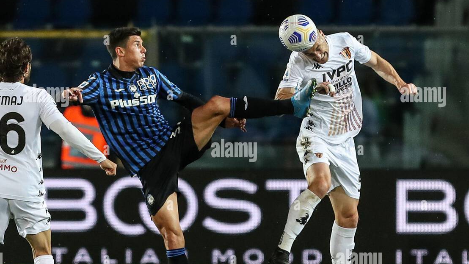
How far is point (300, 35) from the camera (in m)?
5.766
